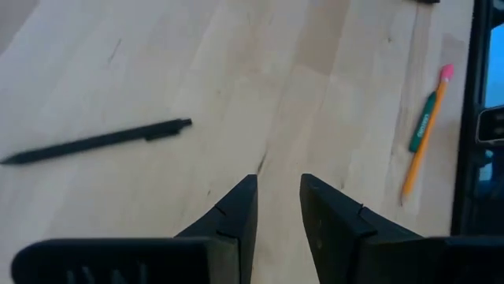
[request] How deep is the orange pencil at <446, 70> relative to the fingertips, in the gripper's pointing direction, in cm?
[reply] 24.2 centimeters
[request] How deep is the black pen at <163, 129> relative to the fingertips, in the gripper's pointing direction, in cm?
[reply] 11.9 centimeters
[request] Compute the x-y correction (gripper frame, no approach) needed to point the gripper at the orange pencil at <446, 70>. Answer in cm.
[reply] right by 23.7 centimeters and up by 3.4 centimeters
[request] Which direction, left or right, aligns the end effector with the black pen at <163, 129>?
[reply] left
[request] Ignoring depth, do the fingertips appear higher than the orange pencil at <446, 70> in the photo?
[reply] no
